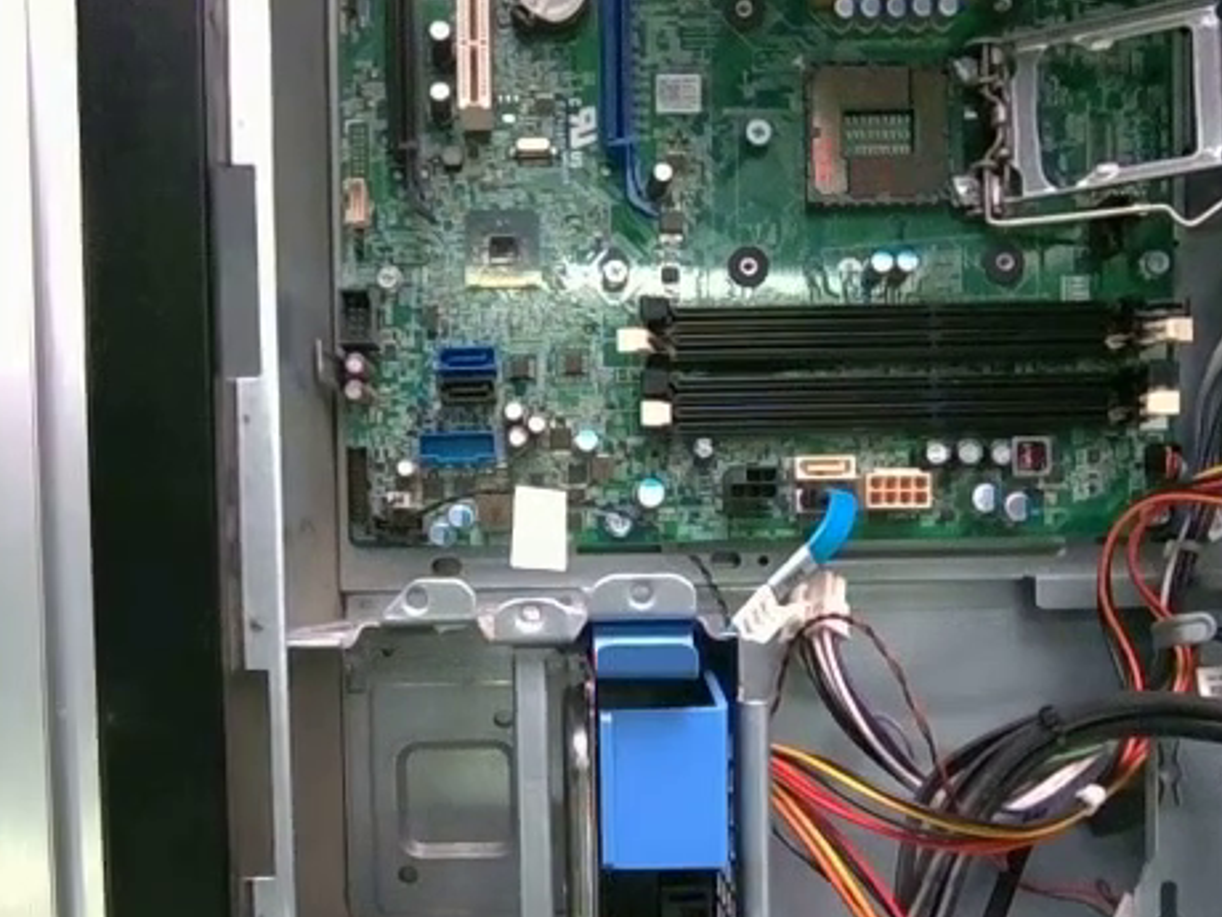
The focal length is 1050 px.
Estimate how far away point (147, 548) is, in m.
0.156
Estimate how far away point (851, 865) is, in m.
0.260
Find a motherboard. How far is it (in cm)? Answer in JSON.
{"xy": [670, 275], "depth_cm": 31.0}
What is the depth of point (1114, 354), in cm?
30.4
